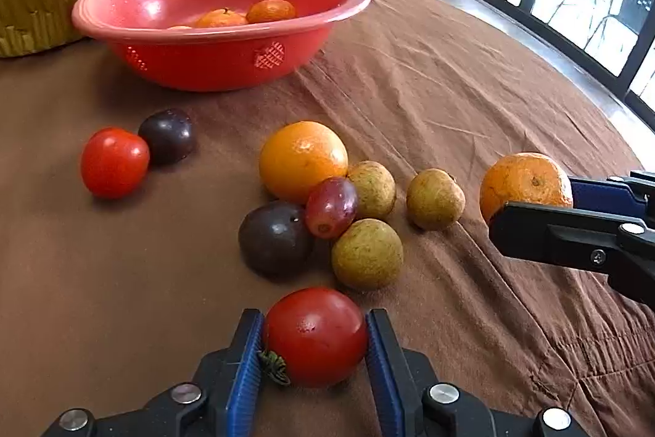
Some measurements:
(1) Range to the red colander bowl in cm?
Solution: 23.3 centimeters
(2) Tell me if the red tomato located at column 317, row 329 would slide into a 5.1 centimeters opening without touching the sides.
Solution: yes
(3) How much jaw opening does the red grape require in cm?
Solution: 1.9 centimeters
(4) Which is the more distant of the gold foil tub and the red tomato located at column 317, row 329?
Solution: the gold foil tub
